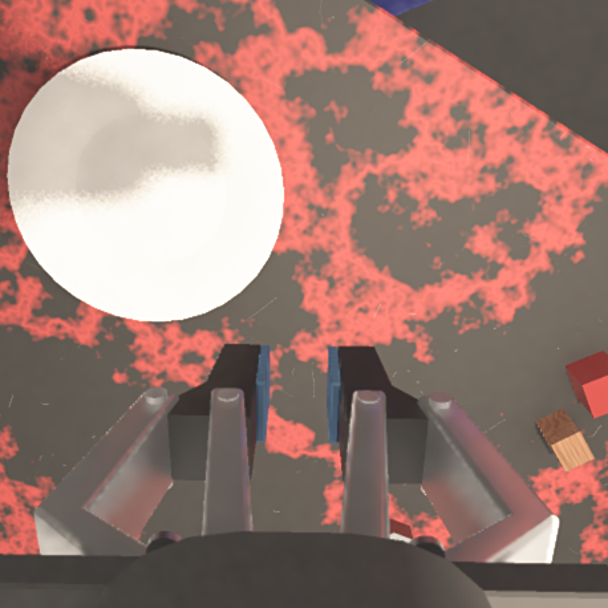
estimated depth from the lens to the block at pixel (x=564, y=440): 467mm
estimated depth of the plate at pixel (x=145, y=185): 421mm
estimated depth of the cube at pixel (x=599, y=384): 452mm
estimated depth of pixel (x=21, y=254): 443mm
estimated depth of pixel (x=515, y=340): 472mm
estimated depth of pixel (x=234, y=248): 431mm
